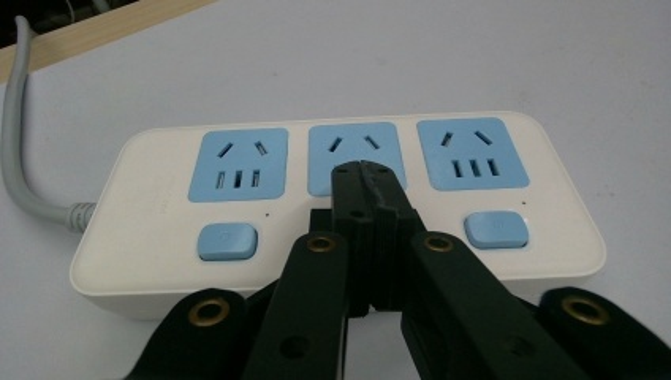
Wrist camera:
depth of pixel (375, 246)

80 mm

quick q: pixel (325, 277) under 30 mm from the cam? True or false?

False

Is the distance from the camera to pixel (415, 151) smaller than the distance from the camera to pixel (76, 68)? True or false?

True

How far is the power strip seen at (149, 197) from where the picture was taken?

122 mm

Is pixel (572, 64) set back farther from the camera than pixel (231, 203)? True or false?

True

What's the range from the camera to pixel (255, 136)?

136 mm

